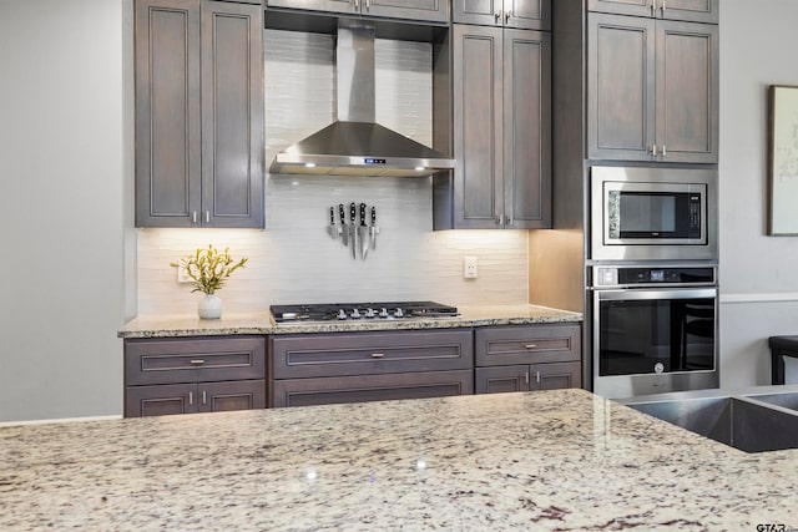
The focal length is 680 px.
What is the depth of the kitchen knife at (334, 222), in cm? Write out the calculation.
Edges: (334, 206), (334, 238)
Real size across the view ≈ 18.0 cm
Apparent size = 238 − 206 = 32 px
Depth = focal length × real size ÷ apparent size = 680 × 18.0 ÷ 32 = 382.5 cm
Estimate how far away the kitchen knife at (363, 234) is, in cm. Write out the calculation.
Edges: (362, 202), (364, 258)
Real size across the view ≈ 32.1 cm
Apparent size = √((364 − 362)² + (258 − 202)²) = 56 px
Depth = focal length × real size ÷ apparent size = 680 × 32.1 ÷ 56 = 389.8 cm
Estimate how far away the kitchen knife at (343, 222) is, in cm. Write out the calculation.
Edges: (342, 203), (344, 245)
Real size across the view ≈ 23.5 cm
Apparent size = √((344 − 342)² + (245 − 203)²) = 42 px
Depth = focal length × real size ÷ apparent size = 680 × 23.5 ÷ 42 = 380.5 cm
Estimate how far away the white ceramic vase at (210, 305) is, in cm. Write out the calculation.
Edges: (210, 294), (210, 319)
Real size across the view ≈ 12.8 cm
Apparent size = 319 − 294 = 25 px
Depth = focal length × real size ÷ apparent size = 680 × 12.8 ÷ 25 = 348.2 cm
